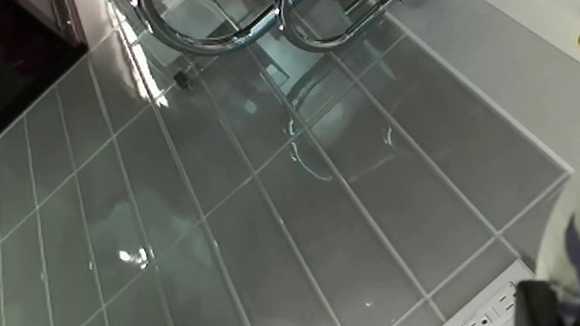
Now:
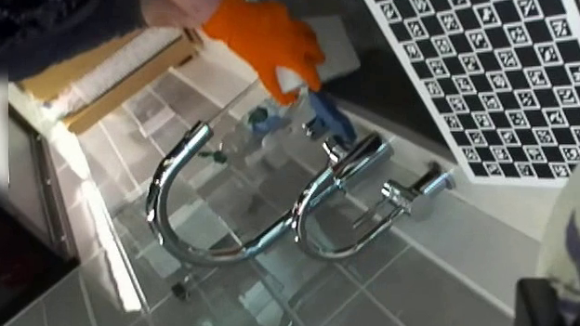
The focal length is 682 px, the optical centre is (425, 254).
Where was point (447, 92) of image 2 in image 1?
out of view
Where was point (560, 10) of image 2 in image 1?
out of view
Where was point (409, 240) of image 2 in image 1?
[404, 28]
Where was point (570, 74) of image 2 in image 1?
out of view
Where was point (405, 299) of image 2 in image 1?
[397, 93]
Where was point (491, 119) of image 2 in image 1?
out of view
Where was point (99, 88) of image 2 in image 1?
out of view
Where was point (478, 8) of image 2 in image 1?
out of view
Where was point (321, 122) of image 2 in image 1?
out of view
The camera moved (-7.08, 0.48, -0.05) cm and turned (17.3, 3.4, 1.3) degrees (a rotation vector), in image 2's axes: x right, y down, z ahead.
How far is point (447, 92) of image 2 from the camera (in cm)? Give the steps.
Match in image 1: out of view, so can't triangulate
Estimated depth: about 62.9 cm
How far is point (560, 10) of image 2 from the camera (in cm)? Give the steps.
Match in image 1: out of view, so can't triangulate
Estimated depth: about 48.2 cm
